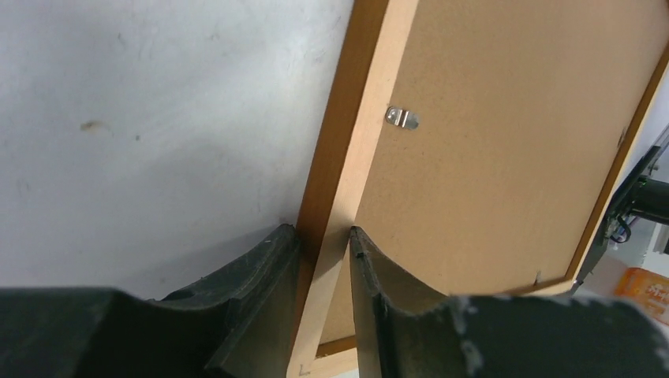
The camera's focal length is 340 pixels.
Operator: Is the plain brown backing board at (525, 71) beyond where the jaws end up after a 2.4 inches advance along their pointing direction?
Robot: Yes
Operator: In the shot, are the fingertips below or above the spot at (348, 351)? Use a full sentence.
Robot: The fingertips appear above the spot at (348, 351) in the shot.
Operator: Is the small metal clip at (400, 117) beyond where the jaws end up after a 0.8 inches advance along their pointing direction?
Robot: Yes
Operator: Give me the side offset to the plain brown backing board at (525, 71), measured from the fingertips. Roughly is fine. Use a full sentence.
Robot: The side-to-side move that centers the gripper on the plain brown backing board at (525, 71) is 13 centimeters to the right.
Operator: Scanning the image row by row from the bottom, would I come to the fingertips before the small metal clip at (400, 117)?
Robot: Yes.
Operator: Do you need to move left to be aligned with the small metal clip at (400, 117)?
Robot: No
